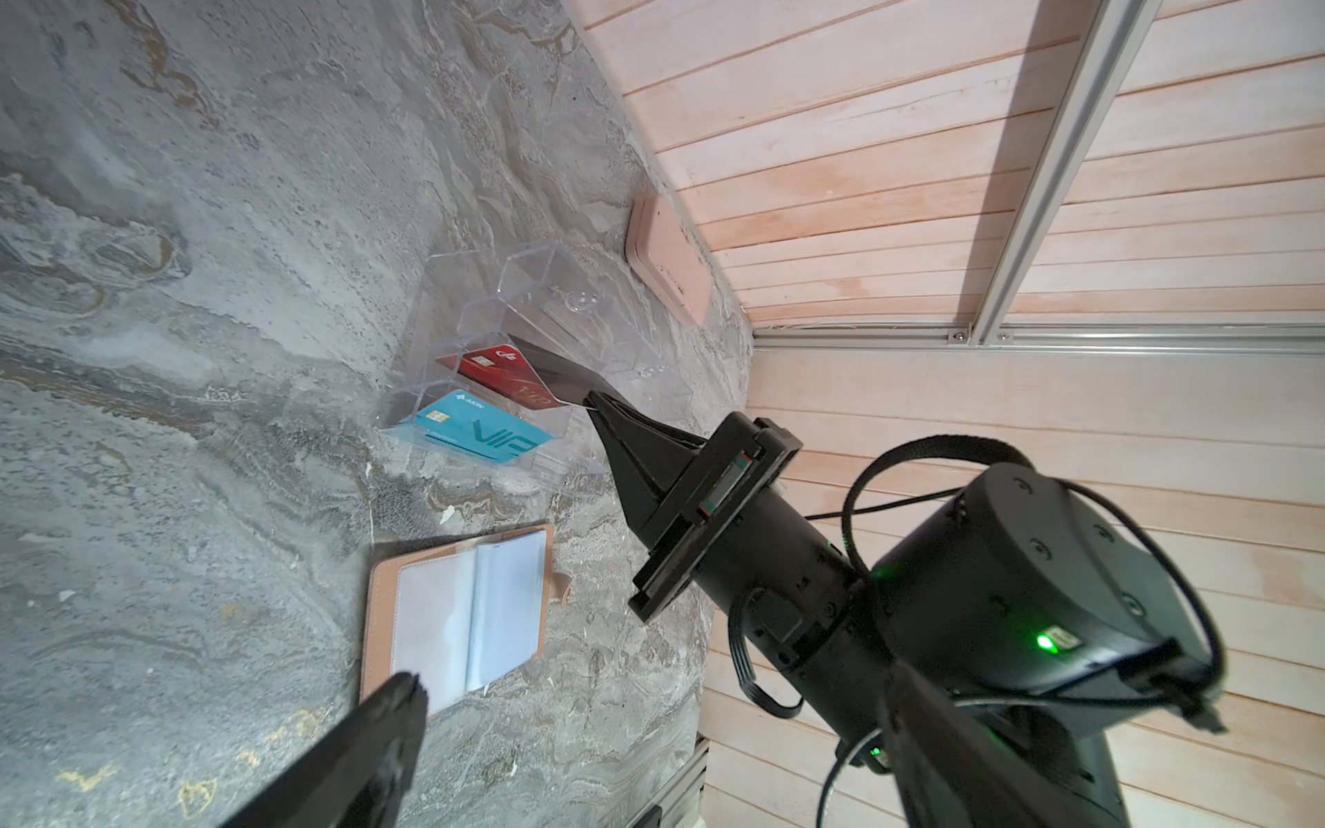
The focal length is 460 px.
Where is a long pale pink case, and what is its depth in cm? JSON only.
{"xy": [666, 261], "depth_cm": 47.7}
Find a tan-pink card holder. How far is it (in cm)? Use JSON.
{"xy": [459, 616], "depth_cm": 30.4}
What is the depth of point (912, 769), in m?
0.083
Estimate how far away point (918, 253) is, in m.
0.639
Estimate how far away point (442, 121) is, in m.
0.277
